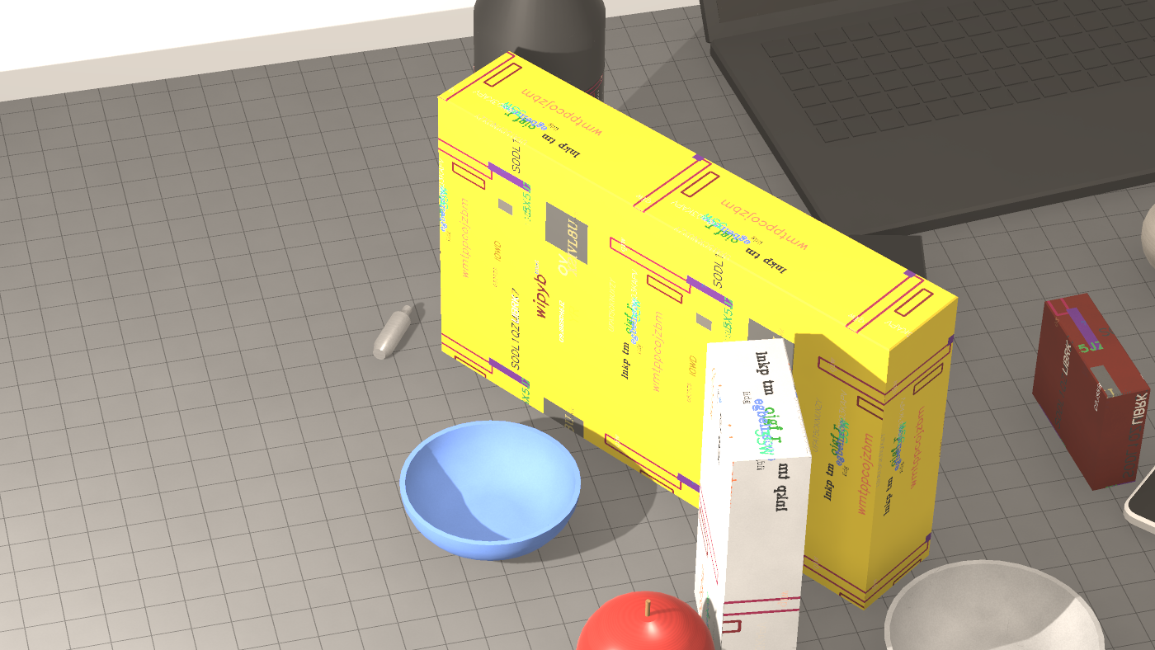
> How far is the plug seen at (392,333) from where the picture was taken? (in meters) Just the number.
2.01
> Which is the more faraway one, the spot at pixel (991,8) or the spot at pixel (544,143)?
spot at pixel (991,8)
> Depth ordering question: the spot at pixel (610,98) in front of the box seen at (667,270) relative to the camera? Write 1 for yes and 0 for no.
0
> I need to know if the spot at pixel (301,437) is closer than 0.9 metres to the camera. Write 1 for yes and 0 for no.
0
> Along the viewing direction, how far away is the spot at pixel (781,193)? (in meters) Just the number.
2.14
> I want to know how far the spot at pixel (544,488) is from the camera. (in meters) Just the number.
1.92
> Let me know the depth of the spot at pixel (752,35). (in meters) Just the number.
2.24
